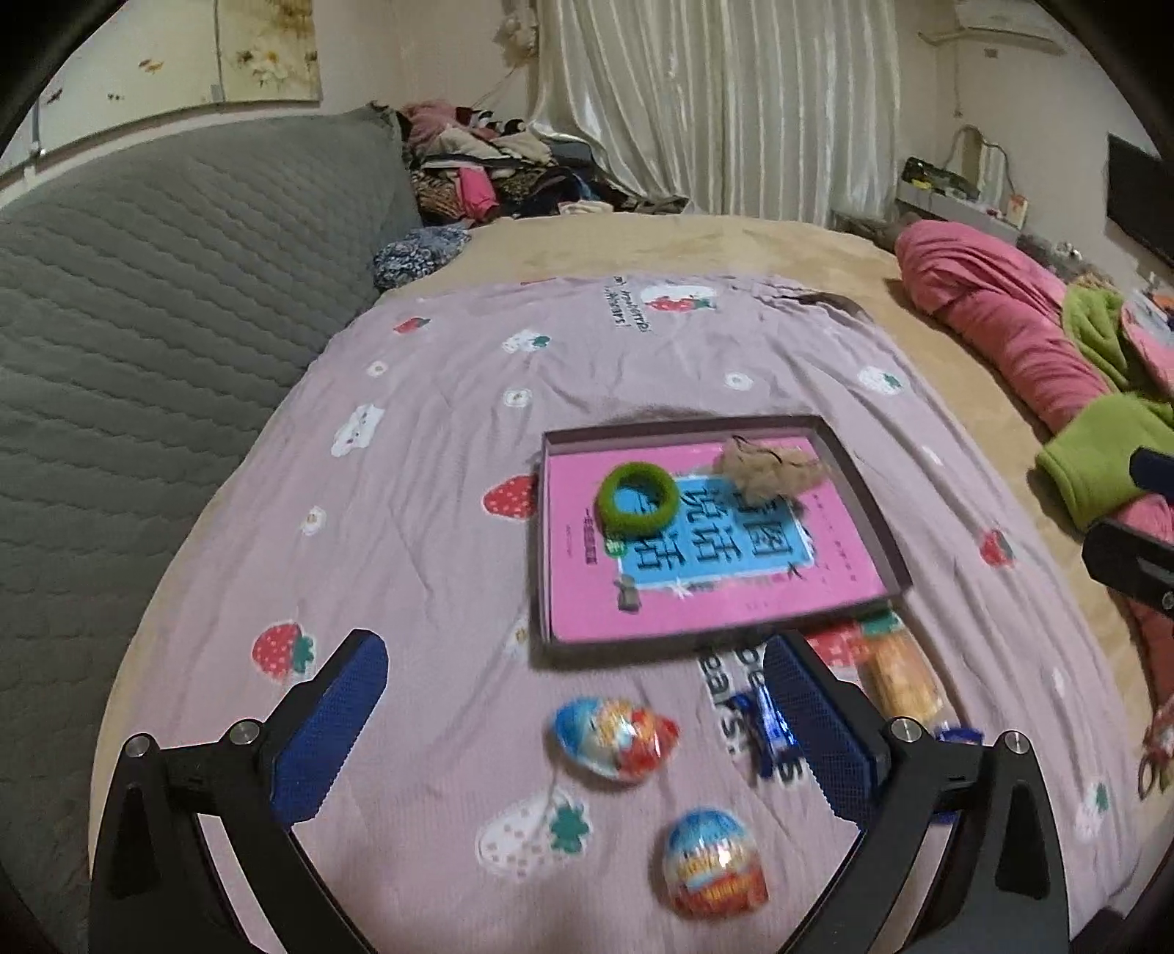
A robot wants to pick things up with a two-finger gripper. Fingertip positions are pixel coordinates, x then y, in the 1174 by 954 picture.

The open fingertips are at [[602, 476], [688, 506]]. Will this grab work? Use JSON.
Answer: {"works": true}

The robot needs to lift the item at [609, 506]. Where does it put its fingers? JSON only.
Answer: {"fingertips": [[588, 498], [688, 506]]}

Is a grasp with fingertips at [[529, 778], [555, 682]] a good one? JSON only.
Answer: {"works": false, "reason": "slips"}

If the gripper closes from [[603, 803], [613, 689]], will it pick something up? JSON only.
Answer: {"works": true}

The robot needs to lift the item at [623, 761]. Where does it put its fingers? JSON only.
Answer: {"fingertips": [[603, 795], [626, 696]]}

